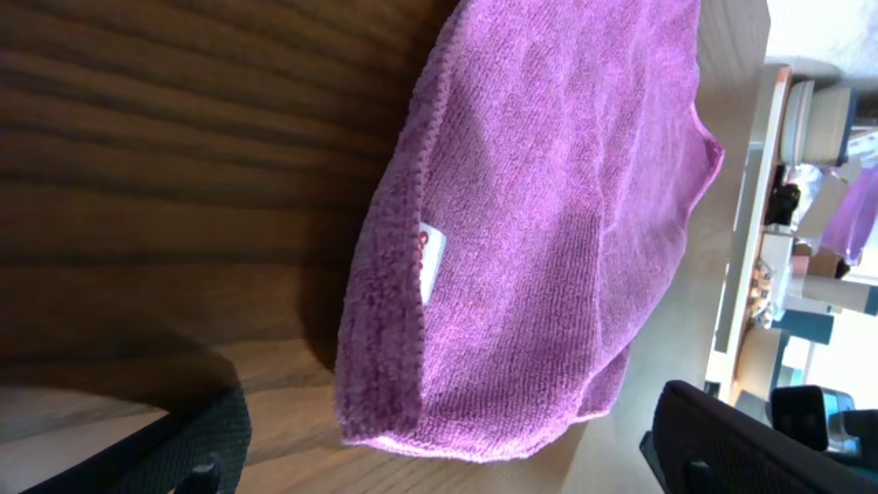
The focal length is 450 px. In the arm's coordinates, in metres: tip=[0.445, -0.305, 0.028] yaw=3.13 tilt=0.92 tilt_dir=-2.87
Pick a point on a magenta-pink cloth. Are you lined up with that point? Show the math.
Magenta-pink cloth: pixel (556, 159)
Going straight down, the gripper lands at: (332, 355)
Offset right in the picture: about 0.109 m
Offset up in the picture: about 0.049 m
Picture right, in the arm's axes = (cos(yaw), sin(yaw)) = (cos(3.13), sin(3.13)) = (-1.000, 0.012)
Picture up, in the arm's axes = (-sin(yaw), cos(yaw)) = (-0.012, -1.000)
Move = offset right * picture right + offset up * picture up = 0.109 * (-1.000, 0.012) + 0.049 * (-0.012, -1.000) = (-0.110, -0.048) m
New position = tip + move = (0.445, -0.305) + (-0.110, -0.048) = (0.335, -0.353) m
Length of the move = sqrt((-0.110)^2 + (-0.048)^2) = 0.120 m
Lined up (within 0.02 m)? 0.120 >= 0.02, so no
